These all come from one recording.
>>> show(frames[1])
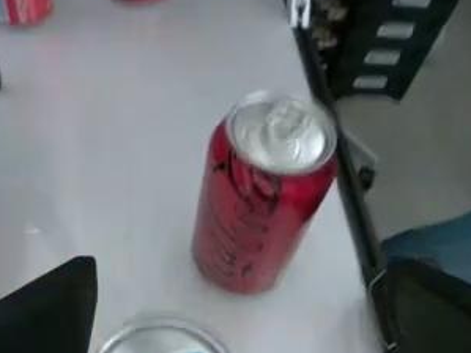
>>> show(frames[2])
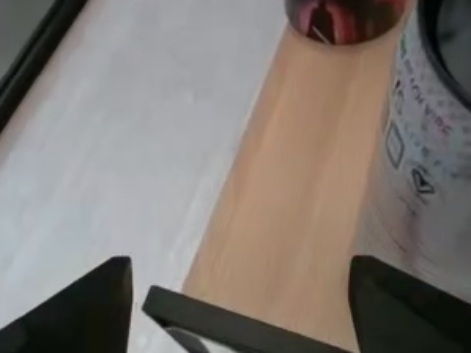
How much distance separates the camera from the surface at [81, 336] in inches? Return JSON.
{"answer_in": 2.8}
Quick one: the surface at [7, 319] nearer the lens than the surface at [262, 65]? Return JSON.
{"answer": true}
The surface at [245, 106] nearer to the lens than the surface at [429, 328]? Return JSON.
{"answer": false}
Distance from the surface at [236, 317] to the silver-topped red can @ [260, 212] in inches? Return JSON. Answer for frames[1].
{"answer_in": 3.9}
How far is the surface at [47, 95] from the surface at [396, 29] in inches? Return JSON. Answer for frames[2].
{"answer_in": 13.2}
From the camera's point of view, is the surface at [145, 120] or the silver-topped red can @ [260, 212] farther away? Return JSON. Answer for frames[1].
{"answer": "surface at [145, 120]"}
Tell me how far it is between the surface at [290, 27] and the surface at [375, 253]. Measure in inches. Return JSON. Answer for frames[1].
{"answer_in": 10.1}
